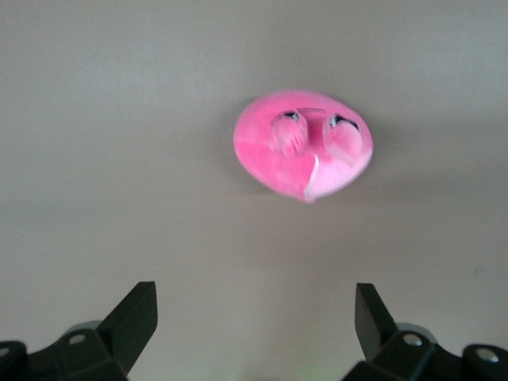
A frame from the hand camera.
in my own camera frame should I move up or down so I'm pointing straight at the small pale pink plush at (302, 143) Up.
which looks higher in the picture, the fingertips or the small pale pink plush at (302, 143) The small pale pink plush at (302, 143).
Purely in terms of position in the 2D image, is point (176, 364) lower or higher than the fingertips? Lower.
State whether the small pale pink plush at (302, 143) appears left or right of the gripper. right
